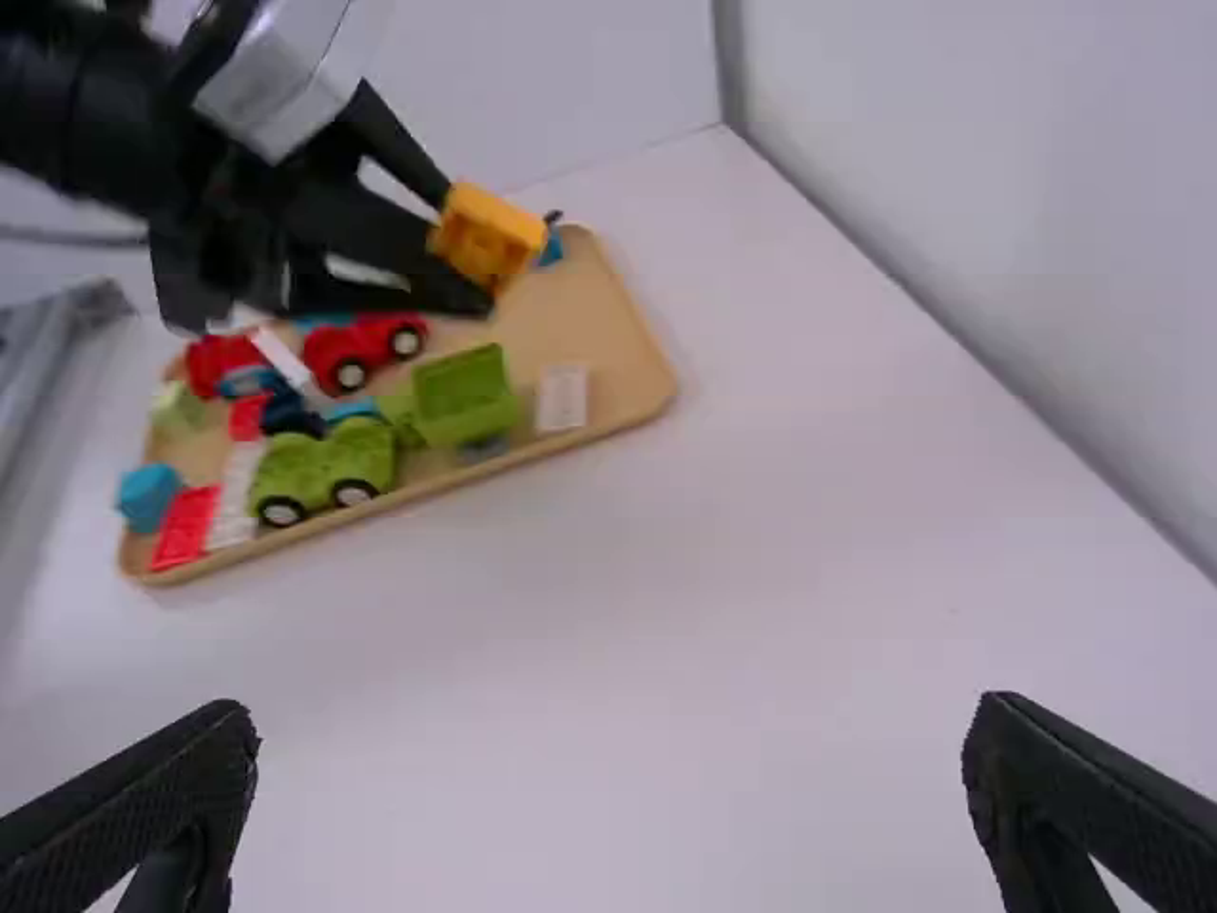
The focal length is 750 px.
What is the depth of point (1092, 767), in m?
0.071
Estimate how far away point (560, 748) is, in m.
0.347
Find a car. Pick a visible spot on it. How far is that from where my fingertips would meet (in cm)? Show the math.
Where the fingertips would meet: pixel (616, 739), depth ≈ 9.5 cm
Car: pixel (345, 356), depth ≈ 54.8 cm
Ahead = object depth − fingertip depth = 54.8 − 9.5 = 45.3 cm
Right of the fingertips ≈ -19.6 cm
Down from the fingertips ≈ -11.5 cm
Distance = √(ahead² + right² + down²) = √(45.3² + (-19.6)² + (-11.5)²) = 50.7 cm
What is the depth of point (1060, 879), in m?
0.080
